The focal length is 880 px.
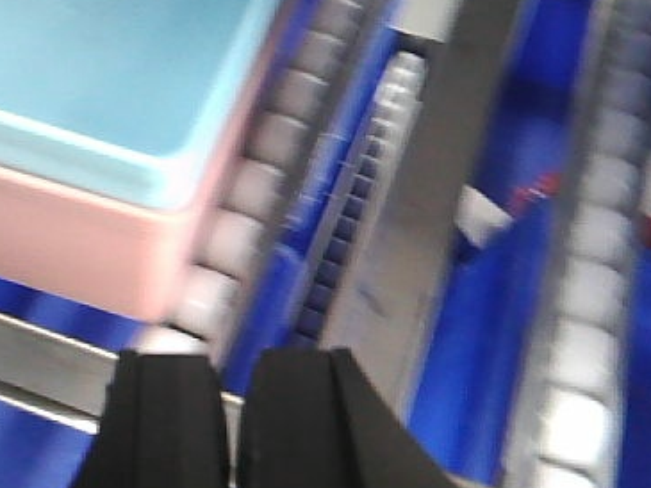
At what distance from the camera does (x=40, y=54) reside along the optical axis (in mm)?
439

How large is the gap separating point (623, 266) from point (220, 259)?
194 millimetres

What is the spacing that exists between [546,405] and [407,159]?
0.129m

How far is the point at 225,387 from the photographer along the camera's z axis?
16.51 inches

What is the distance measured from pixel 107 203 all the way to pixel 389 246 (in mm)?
143

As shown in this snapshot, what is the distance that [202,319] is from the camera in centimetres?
41.0

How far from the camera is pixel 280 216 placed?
44.5 centimetres

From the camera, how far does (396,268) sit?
40.7cm

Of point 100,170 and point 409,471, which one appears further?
point 100,170

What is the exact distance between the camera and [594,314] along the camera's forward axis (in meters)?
0.429

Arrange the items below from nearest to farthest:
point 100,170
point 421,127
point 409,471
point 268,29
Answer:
point 409,471 < point 100,170 < point 268,29 < point 421,127

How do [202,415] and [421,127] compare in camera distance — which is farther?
[421,127]

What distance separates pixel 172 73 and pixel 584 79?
0.247 m

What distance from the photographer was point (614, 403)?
1.352ft

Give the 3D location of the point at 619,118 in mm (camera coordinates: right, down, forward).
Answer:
(161, -70, 500)

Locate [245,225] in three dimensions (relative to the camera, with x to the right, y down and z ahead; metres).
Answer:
(-0.039, -0.009, 0.432)

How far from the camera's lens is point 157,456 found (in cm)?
9.3

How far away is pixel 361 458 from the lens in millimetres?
91

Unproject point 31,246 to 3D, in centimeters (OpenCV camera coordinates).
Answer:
(-12.6, 0.1, 37.0)

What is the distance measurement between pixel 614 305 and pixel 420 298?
99mm

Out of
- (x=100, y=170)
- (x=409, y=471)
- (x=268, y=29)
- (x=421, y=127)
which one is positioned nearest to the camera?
(x=409, y=471)

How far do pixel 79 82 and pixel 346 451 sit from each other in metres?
0.375

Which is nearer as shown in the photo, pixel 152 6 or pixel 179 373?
pixel 179 373
